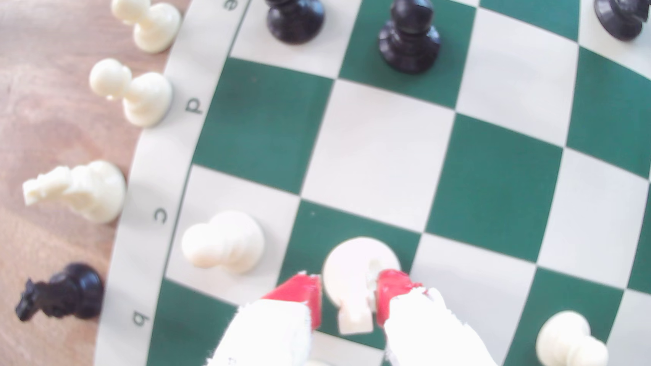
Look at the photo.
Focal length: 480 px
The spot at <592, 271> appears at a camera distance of 0.124 meters.
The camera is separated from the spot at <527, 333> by 0.126 meters.
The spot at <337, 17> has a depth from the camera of 0.142 meters.
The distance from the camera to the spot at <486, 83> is 0.134 meters.
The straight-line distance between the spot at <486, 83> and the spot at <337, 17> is 0.051 meters.
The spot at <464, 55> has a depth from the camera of 0.136 meters.
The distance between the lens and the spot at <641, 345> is 0.118 meters.
